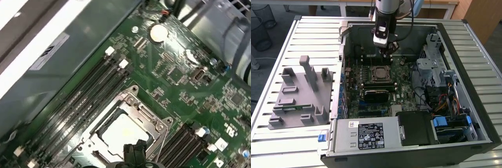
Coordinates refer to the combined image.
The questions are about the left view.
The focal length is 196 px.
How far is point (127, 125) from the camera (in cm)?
22.3
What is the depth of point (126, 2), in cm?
18.6
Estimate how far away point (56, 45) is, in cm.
12.0
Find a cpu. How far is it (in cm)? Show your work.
Pixel: (121, 131)
Edges: (109, 151), (136, 124)
Apparent span = √((136 - 109)² + (151 - 124)²) = 38 px
Actual span ≈ 4.4 cm
Distance from the camera = focal length × actual span / apparent span = 196 × 4.4 / 38 = 22.7 cm
